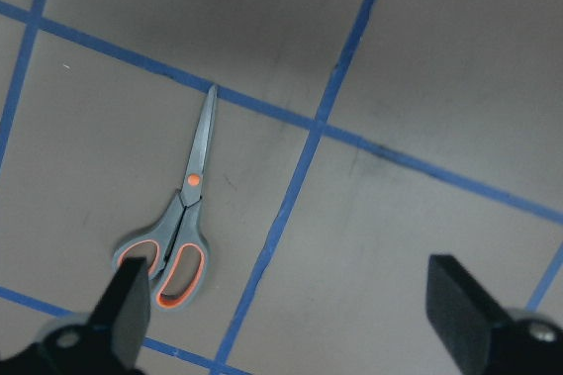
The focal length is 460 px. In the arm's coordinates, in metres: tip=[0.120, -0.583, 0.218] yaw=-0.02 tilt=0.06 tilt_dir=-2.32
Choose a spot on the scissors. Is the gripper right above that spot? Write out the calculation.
Scissors: pixel (172, 236)
Going straight down, the gripper lands at: (275, 166)
Gap right in the image ≈ -0.088 m
Gap up in the image ≈ -0.061 m
Image right, in the arm's axes = (cos(yaw), sin(yaw)) = (cos(-0.02), sin(-0.02)) = (1.000, -0.020)
Image up, in the arm's axes = (-sin(yaw), cos(yaw)) = (0.020, 1.000)
Move = gap right × image right + gap up × image up = -0.088 × (1.000, -0.020) + (-0.061) × (0.020, 1.000) = (-0.089, -0.059) m
Goal = tip + move = (0.120, -0.583) + (-0.089, -0.059) = (0.031, -0.642) m
Distance to move = √((-0.089)² + (-0.059)²) = 0.107 m
Lined up (within 0.02 m)? 0.107 ≥ 0.02, so no
